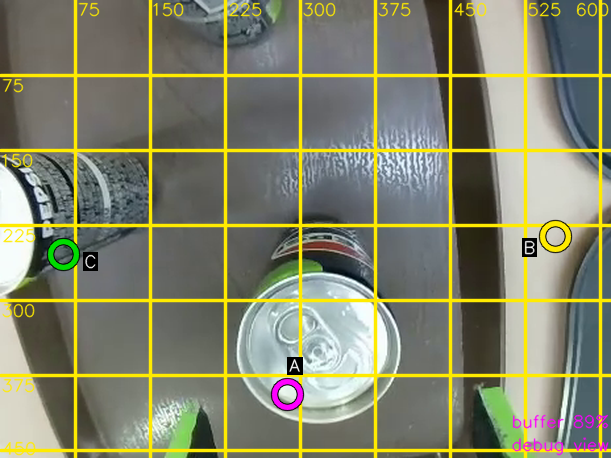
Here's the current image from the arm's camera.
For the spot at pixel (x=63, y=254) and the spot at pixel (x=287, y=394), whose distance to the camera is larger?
the spot at pixel (x=63, y=254)
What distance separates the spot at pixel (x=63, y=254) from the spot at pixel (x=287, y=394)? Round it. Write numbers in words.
ten centimetres
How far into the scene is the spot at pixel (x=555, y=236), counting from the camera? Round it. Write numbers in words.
twenty-five centimetres
